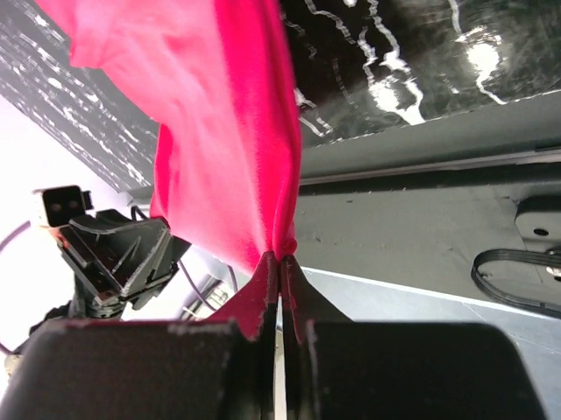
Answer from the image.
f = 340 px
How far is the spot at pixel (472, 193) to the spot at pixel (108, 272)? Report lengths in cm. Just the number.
30.3
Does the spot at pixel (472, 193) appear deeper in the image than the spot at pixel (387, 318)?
No
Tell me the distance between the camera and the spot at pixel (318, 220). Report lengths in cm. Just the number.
30.9
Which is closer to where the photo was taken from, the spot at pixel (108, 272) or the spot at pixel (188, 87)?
spot at pixel (188, 87)
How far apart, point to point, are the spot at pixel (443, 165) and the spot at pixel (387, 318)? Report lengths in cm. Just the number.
27.7
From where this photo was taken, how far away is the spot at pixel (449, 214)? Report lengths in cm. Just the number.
20.5
